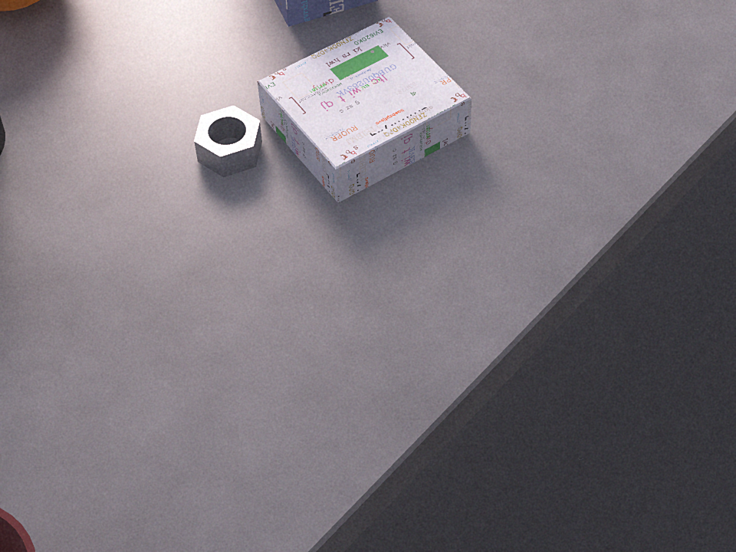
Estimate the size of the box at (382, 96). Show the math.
Real size ~ 9.2 cm
Edge pixels: (289, 146), (439, 66)
Size in the image = sqrt((439 - 289)**2 + (146 - 66)**2) = 170 px
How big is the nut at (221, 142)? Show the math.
Real size ~ 3.5 cm
Edge pixels: (195, 147), (260, 135)
Size in the image = sqrt((260 - 195)**2 + (147 - 135)**2) = 66 px
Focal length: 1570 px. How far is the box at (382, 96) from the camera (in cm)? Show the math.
Distance = focal length * real size / size in the image = 1570 * 9.2 / 170 = 85.0 cm
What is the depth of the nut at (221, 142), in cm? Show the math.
Distance = focal length * real size / size in the image = 1570 * 3.5 / 66 = 83.3 cm
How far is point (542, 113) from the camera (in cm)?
86.3
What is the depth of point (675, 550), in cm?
158.9
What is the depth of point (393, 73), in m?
0.846
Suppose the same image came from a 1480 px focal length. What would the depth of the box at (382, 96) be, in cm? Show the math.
Distance = focal length * real size / size in the image = 1480 * 9.2 / 170 = 80.1 cm
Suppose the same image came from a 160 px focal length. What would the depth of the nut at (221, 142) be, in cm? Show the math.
Distance = focal length * real size / size in the image = 160 * 3.5 / 66 = 8.5 cm
